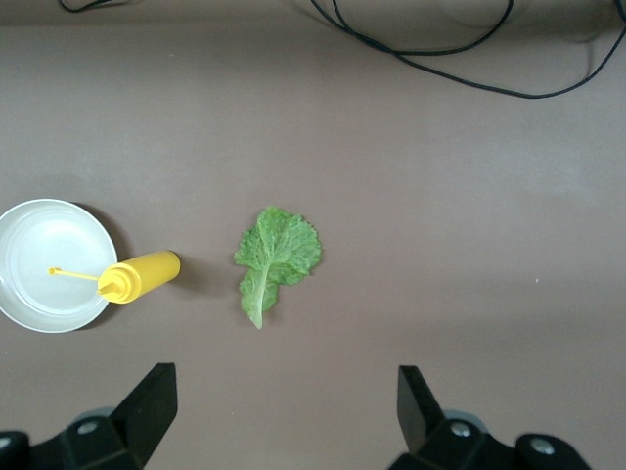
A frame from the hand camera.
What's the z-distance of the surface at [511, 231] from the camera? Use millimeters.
568
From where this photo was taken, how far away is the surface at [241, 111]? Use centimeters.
55.9
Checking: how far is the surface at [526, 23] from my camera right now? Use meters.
0.550
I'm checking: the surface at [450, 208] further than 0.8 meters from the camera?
no
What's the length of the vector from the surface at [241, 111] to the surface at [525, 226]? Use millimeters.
460
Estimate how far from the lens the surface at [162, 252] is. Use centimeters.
55.5
